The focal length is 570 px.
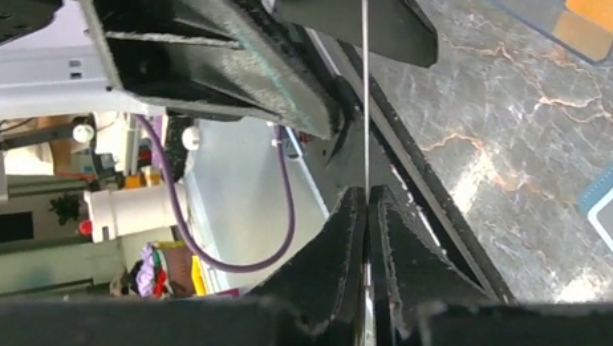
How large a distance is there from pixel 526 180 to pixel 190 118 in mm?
743

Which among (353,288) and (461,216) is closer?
(353,288)

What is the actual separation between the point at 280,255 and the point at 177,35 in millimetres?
531

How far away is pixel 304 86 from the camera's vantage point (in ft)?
0.521

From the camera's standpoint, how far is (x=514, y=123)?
13.40 inches

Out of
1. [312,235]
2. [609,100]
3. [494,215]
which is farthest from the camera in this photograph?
[312,235]

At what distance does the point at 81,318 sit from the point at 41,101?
0.487 metres

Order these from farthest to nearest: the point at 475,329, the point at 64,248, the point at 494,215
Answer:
the point at 64,248 → the point at 494,215 → the point at 475,329

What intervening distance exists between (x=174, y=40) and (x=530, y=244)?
9.90 inches

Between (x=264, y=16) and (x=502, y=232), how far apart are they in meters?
0.258

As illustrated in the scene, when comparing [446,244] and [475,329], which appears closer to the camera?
[475,329]

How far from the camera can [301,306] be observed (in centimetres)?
7.5

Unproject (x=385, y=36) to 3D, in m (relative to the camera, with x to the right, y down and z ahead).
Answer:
(0.027, -0.047, 0.192)

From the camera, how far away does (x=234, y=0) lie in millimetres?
156

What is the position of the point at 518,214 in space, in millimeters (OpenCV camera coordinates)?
(131, 26, 345)

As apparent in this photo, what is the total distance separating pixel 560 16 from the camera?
0.981ft

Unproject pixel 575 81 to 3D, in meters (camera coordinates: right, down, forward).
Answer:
(0.146, -0.050, 0.295)

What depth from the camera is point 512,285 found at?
356 millimetres

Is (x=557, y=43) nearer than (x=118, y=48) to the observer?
No

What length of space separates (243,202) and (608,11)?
615 millimetres

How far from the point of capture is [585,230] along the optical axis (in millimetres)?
300

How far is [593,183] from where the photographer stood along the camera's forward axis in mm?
288

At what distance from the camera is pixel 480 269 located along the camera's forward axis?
382 millimetres
